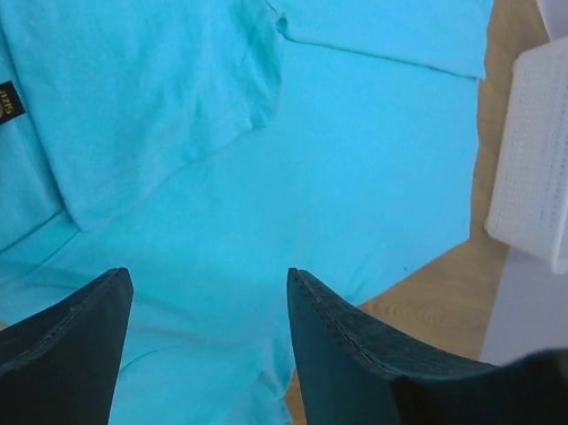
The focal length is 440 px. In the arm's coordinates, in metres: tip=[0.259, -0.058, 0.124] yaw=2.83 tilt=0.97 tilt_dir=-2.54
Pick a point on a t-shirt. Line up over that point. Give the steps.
T-shirt: pixel (206, 121)
Where the gripper would land: (72, 232)
Gap right in the image ≈ 0.087 m
Gap up in the image ≈ 0.060 m
Image right, in the arm's axes = (cos(yaw), sin(yaw)) = (cos(2.83), sin(2.83)) = (-0.952, 0.307)
Image up, in the arm's axes = (-sin(yaw), cos(yaw)) = (-0.307, -0.952)
Move = gap right * image right + gap up * image up = 0.087 * (-0.952, 0.307) + 0.060 * (-0.307, -0.952) = (-0.101, -0.030) m
Target = tip + move = (0.259, -0.058) + (-0.101, -0.030) = (0.158, -0.088) m
Distance to move = sqrt((-0.101)^2 + (-0.030)^2) = 0.105 m
Lined up already (within 0.02 m)? 0.105 >= 0.02, so no
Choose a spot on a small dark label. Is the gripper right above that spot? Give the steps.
Small dark label: pixel (2, 104)
Where the gripper would land: (72, 232)
Gap right in the image ≈ -0.033 m
Gap up in the image ≈ 0.063 m
Image right, in the arm's axes = (cos(yaw), sin(yaw)) = (cos(2.83), sin(2.83)) = (-0.952, 0.307)
Image up, in the arm's axes = (-sin(yaw), cos(yaw)) = (-0.307, -0.952)
Move = gap right * image right + gap up * image up = -0.033 * (-0.952, 0.307) + 0.063 * (-0.307, -0.952) = (0.012, -0.070) m
Target = tip + move = (0.259, -0.058) + (0.012, -0.070) = (0.271, -0.128) m
Distance to move = sqrt(0.012^2 + (-0.070)^2) = 0.071 m
Lined up (within 0.02 m)? 0.071 >= 0.02, so no
